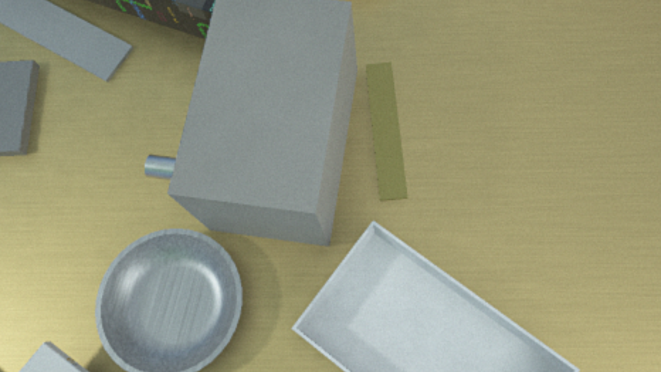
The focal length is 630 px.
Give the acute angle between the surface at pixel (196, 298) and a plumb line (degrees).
Approximately 90 deg
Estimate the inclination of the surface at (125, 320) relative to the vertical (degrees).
Approximately 53 deg
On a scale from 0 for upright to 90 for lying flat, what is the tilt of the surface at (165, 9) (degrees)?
Approximately 0 deg
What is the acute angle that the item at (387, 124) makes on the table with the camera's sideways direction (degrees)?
Approximately 86 deg
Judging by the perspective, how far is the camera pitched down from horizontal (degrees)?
Approximately 73 deg
